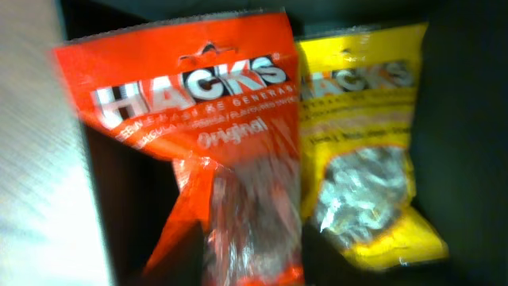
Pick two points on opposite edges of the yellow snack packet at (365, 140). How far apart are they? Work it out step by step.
Actual size ≈ 15.7 cm
Opposite edges: (355, 29), (378, 270)
Apparent size = √((378 − 355)² + (270 − 29)²) = 242 px
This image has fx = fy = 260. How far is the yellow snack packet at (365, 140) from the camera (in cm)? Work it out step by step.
Distance from the camera = focal length × actual size ÷ apparent size = 260 × 15.7 ÷ 242 = 16.9 cm
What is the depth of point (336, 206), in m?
0.164
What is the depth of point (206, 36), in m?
0.111
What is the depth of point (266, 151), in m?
0.101
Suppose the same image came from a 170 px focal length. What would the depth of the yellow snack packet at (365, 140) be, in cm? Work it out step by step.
Distance from the camera = focal length × actual size ÷ apparent size = 170 × 15.7 ÷ 242 = 11.0 cm
